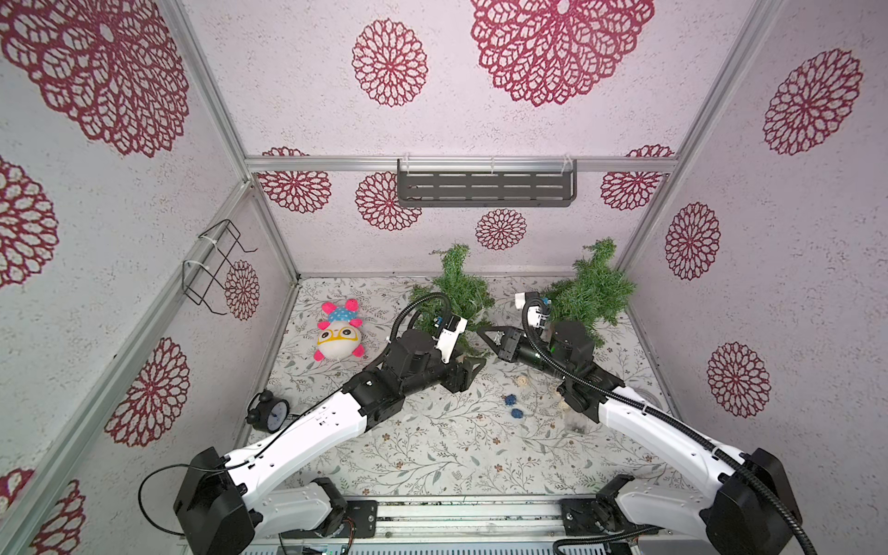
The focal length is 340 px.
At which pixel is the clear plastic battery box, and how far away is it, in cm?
(575, 423), 89.2 cm
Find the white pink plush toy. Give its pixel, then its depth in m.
(339, 337), 0.975 m
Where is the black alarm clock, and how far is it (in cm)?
(267, 411), 83.8 cm
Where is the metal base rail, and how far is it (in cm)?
(430, 524), 75.6 cm
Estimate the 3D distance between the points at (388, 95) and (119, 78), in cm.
50.3
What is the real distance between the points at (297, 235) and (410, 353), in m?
0.800
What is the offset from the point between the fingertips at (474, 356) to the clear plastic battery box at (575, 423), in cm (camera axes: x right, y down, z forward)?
27.6, 19.6, 15.9
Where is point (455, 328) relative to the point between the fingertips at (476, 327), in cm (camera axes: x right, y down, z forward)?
-4.8, -0.3, -8.7
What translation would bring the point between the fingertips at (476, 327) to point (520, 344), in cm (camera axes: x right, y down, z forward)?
7.9, 2.9, -6.6
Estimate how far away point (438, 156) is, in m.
0.943
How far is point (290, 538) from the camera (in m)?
0.742
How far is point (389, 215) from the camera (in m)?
1.098
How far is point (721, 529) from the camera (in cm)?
43.3
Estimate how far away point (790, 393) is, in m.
0.678
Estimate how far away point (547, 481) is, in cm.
80.8
